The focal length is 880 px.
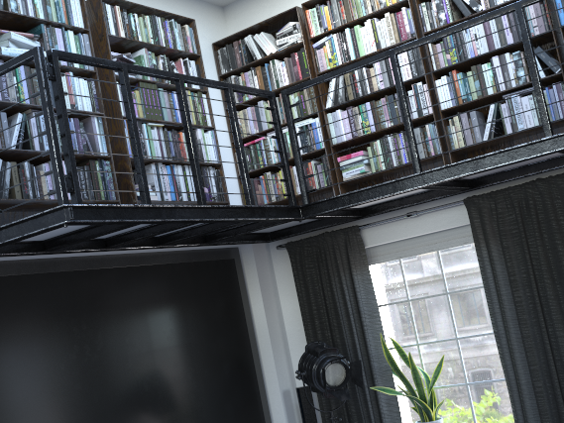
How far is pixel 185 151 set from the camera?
20.8ft

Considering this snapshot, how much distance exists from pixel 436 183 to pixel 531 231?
3.12 ft

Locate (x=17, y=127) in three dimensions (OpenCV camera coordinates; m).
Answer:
(-1.55, -0.49, 5.05)

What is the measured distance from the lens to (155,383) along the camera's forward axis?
238 inches

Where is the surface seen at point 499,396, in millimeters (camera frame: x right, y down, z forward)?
(1573, 1351, 6514)

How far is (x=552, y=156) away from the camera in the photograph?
236 inches

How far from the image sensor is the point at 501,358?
20.6 feet

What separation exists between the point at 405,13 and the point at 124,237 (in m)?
2.63

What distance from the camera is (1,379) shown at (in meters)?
4.98

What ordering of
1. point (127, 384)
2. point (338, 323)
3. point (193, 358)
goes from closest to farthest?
point (127, 384) → point (193, 358) → point (338, 323)

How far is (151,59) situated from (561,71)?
9.02 ft

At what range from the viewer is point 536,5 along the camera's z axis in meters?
5.97

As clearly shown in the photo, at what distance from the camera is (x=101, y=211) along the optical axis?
178 inches

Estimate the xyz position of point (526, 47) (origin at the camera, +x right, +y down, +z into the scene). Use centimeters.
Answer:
(143, -96, 532)

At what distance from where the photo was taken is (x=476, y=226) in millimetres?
6357

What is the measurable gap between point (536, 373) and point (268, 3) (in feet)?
12.0

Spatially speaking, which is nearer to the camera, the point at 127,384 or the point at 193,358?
the point at 127,384

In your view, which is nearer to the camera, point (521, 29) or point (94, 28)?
point (521, 29)

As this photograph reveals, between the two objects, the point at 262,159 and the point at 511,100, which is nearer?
the point at 511,100

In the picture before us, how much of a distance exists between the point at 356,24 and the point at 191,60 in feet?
4.18

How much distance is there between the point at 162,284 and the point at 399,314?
6.24 feet

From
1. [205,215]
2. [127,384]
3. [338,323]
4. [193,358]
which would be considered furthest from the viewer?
[338,323]

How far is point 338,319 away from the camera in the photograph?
22.8 ft
